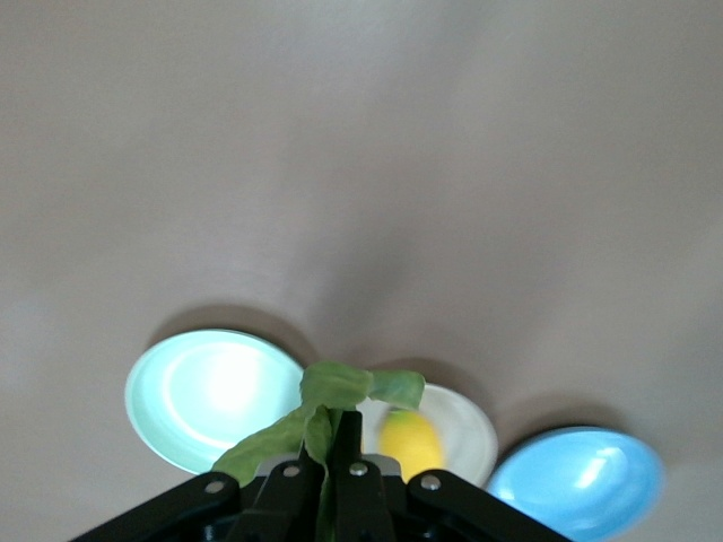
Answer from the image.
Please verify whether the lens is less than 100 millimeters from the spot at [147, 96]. No.
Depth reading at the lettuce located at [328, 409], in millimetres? 151 millimeters.
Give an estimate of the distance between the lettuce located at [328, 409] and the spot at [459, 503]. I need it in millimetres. 62 millimeters.
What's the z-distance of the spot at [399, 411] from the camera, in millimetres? 420 millimeters.
